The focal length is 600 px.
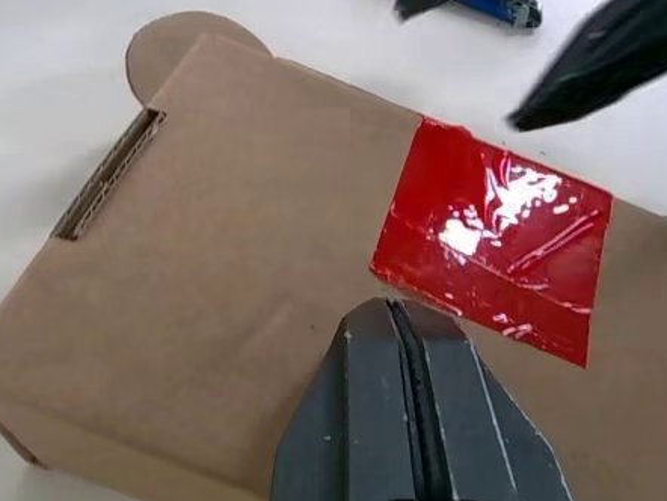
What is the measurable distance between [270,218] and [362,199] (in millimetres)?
20

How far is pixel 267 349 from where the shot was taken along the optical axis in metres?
0.098

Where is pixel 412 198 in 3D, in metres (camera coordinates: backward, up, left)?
(-0.124, 0.011, -0.016)

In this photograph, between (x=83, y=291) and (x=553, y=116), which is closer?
(x=83, y=291)

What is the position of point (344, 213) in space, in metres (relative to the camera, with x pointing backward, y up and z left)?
(-0.118, 0.007, -0.002)

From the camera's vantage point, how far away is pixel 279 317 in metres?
0.102

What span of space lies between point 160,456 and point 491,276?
68mm

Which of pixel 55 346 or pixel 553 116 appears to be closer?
pixel 55 346

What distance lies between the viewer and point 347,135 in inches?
5.10

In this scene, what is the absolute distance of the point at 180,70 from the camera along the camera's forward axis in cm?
13.3

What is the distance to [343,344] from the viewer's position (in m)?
0.078

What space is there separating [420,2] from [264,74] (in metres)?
0.070

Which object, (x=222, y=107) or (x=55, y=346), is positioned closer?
(x=55, y=346)

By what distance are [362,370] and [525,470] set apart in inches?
0.83

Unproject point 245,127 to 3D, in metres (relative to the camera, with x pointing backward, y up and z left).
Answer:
(-0.125, 0.025, 0.018)

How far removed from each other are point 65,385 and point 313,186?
0.058 meters

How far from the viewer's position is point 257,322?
3.93 inches

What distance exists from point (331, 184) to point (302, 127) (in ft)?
0.052

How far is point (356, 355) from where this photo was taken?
74mm

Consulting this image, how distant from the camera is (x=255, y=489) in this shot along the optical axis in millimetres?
88

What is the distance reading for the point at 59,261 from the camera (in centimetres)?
10.1
